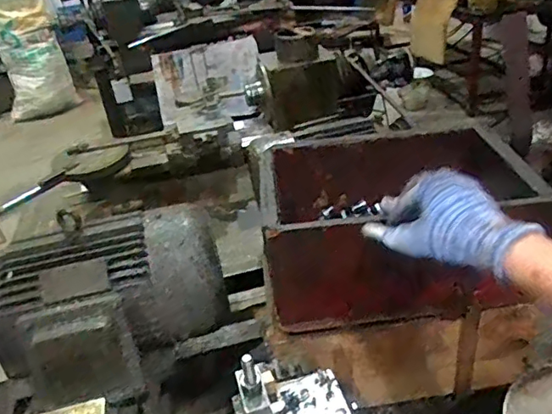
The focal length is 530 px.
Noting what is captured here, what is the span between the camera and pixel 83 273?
67.7 cm

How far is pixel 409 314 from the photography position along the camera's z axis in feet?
2.185

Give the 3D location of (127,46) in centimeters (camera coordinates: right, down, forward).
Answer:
(-76.2, -82.7, 275.0)

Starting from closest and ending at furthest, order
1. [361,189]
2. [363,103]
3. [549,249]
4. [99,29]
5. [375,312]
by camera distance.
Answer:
[549,249] < [375,312] < [361,189] < [363,103] < [99,29]

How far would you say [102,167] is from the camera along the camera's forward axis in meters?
1.329

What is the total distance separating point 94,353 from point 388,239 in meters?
0.370

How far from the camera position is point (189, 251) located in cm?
69.6

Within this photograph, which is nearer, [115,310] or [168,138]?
[115,310]

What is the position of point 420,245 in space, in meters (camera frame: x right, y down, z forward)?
(0.126, 0.034, 0.460)

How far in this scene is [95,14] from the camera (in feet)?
8.610

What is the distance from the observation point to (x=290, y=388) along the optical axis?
56.7cm

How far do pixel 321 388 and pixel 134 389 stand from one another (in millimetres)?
243

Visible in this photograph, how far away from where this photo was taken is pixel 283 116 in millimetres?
1352

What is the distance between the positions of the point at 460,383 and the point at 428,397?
51 millimetres

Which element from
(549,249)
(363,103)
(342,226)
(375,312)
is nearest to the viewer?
(549,249)

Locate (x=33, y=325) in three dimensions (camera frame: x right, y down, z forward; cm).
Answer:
(-28.3, 13.8, 62.8)

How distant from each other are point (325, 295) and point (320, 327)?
4.9 cm

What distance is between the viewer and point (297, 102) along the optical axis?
1320 mm

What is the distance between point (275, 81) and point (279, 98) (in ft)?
0.141

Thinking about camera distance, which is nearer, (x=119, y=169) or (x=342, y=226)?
(x=342, y=226)

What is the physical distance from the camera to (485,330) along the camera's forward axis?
70.9cm

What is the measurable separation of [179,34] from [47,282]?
2.348m

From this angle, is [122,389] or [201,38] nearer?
[122,389]
